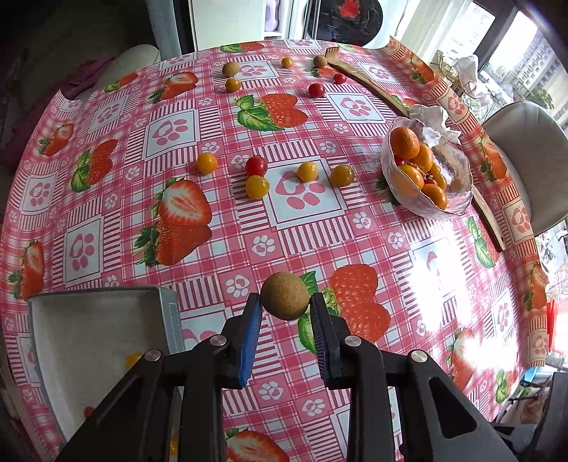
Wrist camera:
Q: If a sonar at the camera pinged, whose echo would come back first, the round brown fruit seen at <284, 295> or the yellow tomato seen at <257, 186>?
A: the round brown fruit
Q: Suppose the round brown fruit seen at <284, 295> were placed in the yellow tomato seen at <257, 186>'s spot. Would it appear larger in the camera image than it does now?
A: no
